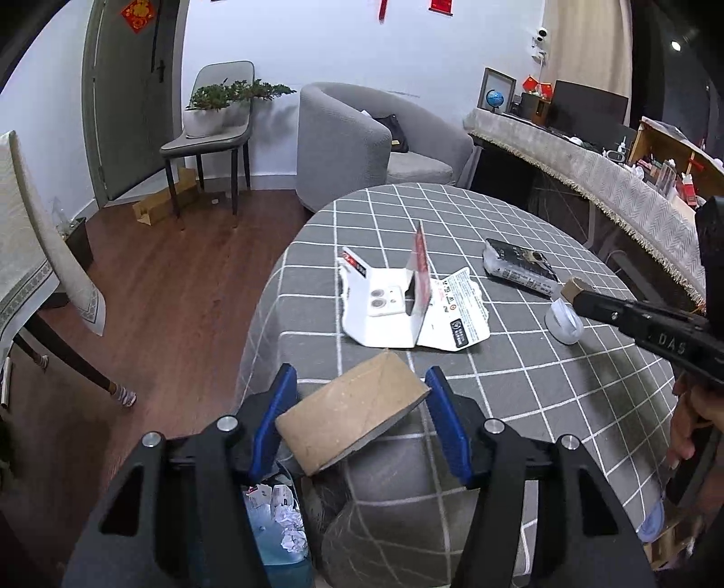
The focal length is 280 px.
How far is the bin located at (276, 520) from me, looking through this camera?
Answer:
Roughly 0.41 metres.
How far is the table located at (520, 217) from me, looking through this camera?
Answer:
Roughly 0.37 metres.
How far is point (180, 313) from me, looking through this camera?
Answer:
Roughly 0.79 metres.
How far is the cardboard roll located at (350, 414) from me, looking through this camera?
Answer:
Roughly 0.08 metres.
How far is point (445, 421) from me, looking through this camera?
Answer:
Roughly 0.09 metres.
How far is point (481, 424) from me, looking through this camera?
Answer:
Roughly 0.08 metres.
